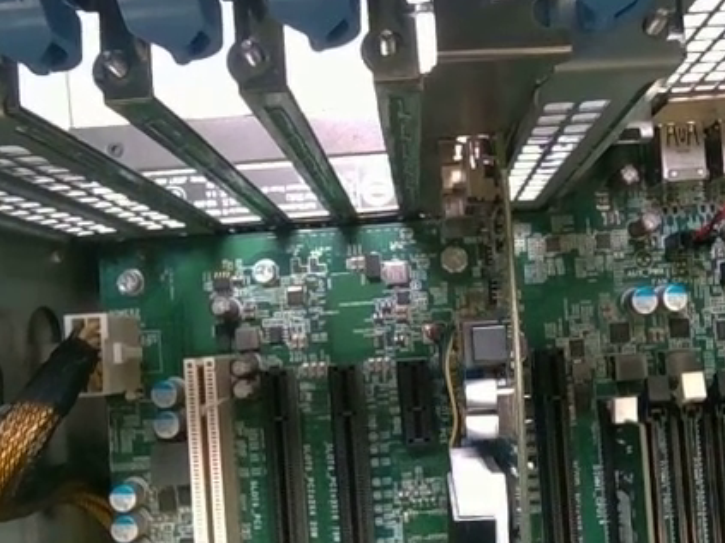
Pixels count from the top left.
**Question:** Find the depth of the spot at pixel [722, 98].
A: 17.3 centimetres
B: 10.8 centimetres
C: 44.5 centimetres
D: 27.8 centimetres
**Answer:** A

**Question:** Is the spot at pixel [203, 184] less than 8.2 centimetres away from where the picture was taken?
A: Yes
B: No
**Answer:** B

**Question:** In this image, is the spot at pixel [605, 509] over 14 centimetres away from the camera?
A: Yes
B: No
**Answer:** A

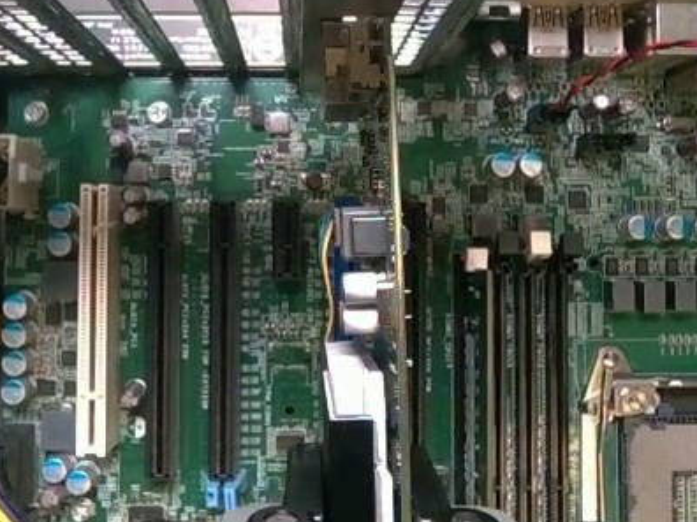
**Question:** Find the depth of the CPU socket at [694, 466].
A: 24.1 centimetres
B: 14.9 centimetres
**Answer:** A

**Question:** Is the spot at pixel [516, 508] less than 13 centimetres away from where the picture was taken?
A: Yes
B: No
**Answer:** B

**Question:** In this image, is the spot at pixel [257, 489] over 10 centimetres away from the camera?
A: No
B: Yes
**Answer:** B

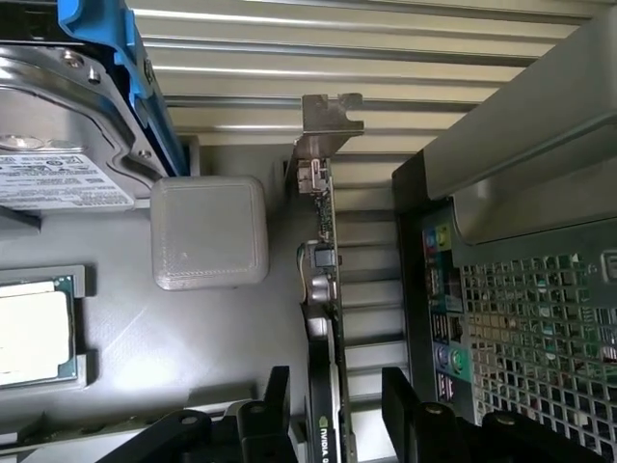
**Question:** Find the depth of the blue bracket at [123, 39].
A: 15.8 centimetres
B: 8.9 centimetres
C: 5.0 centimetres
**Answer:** B

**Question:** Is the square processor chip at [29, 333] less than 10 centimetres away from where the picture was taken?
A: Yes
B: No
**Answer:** B

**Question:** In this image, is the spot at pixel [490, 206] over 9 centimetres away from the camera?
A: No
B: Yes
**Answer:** B

